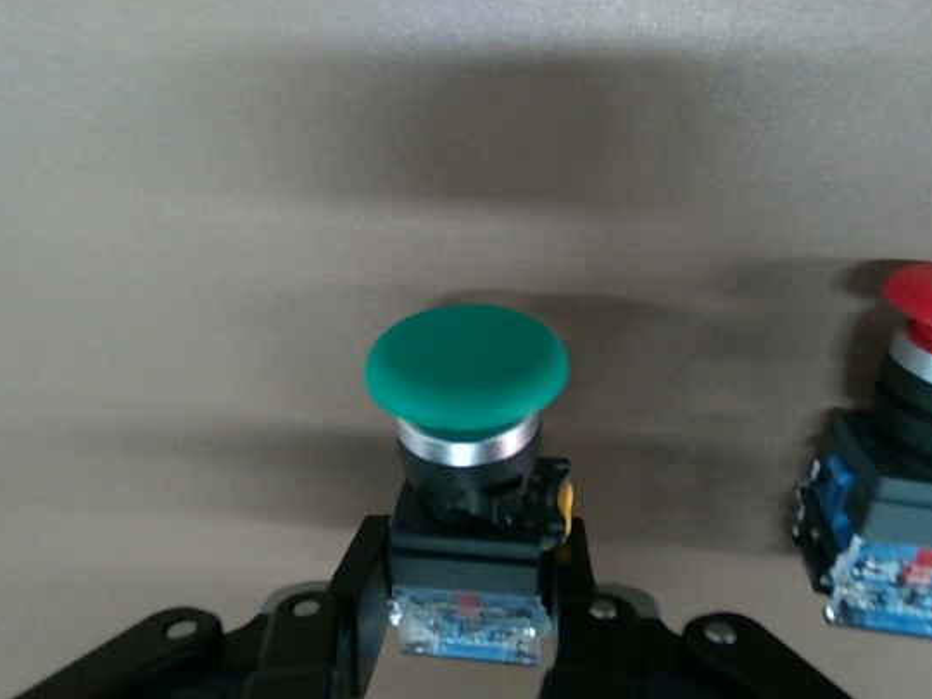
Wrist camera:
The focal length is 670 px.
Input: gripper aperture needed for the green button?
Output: 3.8 cm
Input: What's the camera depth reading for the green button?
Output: 12.4 cm
